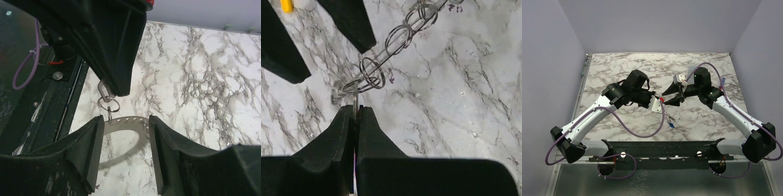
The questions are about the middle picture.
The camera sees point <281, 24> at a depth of 15.6 centimeters.
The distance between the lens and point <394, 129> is 41.3 centimeters.
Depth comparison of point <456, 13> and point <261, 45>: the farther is point <456, 13>.
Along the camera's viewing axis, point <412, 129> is 40.2 centimeters out.
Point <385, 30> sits 39.0 centimeters from the camera.
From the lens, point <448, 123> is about 38.0 centimeters away.
